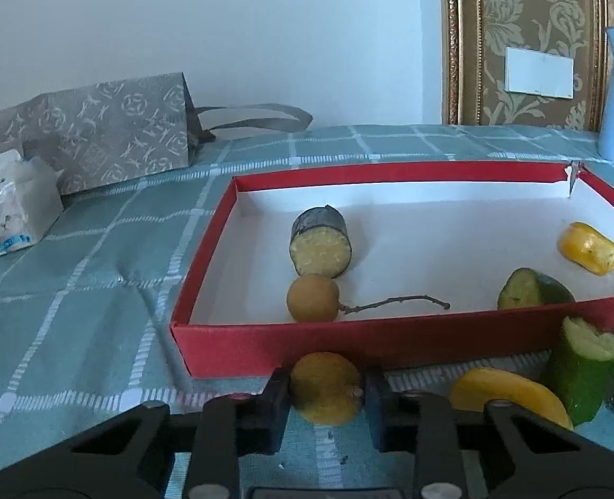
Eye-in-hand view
Prompt: Am I right that the surface at (556, 451) is closer to the camera than the surface at (128, 243), or not?
Response: yes

Prompt: What distance is there between the surface at (425, 484) and the surface at (556, 451)? Use a full sentence.
Response: Going straight from the surface at (425, 484) to the surface at (556, 451) covers 1.4 inches.

Prompt: Depth reading at the surface at (276, 408)? Use a full sentence.
Response: From where the picture was taken, the surface at (276, 408) is about 4.1 inches away.

